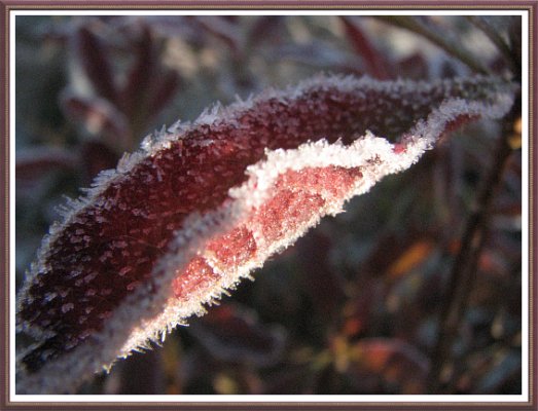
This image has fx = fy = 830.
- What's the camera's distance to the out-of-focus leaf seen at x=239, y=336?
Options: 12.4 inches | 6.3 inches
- 6.3 inches
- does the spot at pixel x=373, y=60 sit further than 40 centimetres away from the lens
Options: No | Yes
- No
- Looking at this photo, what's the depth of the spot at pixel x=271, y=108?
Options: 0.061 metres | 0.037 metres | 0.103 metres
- 0.103 metres
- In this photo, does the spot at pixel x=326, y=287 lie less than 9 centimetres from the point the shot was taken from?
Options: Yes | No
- No
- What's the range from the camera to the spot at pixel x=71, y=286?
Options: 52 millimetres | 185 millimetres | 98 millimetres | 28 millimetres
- 98 millimetres
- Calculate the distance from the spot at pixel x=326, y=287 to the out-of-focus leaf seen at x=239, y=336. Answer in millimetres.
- 20 millimetres
